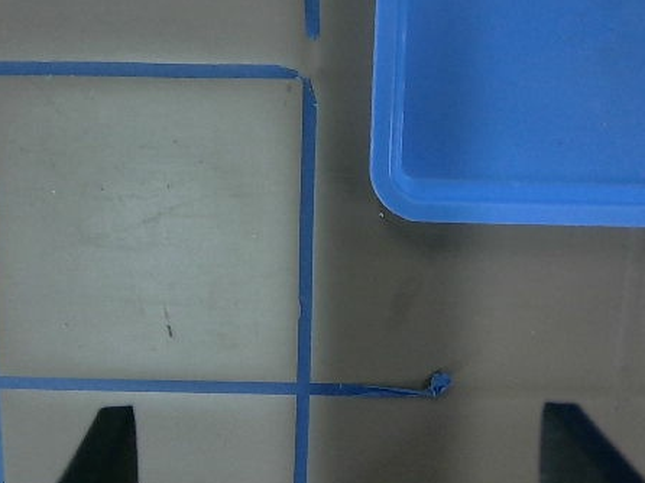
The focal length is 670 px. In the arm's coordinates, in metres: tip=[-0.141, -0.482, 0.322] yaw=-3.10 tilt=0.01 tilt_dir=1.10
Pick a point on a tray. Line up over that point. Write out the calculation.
Tray: at (576, 25)
Spot straight below the gripper: (313, 192)
Error right in the picture ~ 0.184 m
Error up in the picture ~ 0.115 m
Picture right, in the arm's axes = (cos(yaw), sin(yaw)) = (cos(-3.10), sin(-3.10)) = (-0.999, -0.042)
Picture up, in the arm's axes = (-sin(yaw), cos(yaw)) = (0.042, -0.999)
Move = error right * picture right + error up * picture up = 0.184 * (-0.999, -0.042) + 0.115 * (0.042, -0.999) = (-0.179, -0.123) m
Goal = tip + move = (-0.141, -0.482) + (-0.179, -0.123) = (-0.320, -0.605) m
Length of the move = sqrt((-0.179)**2 + (-0.123)**2) = 0.217 m
Lined up already (within 0.02 m)? 0.217 >= 0.02, so no
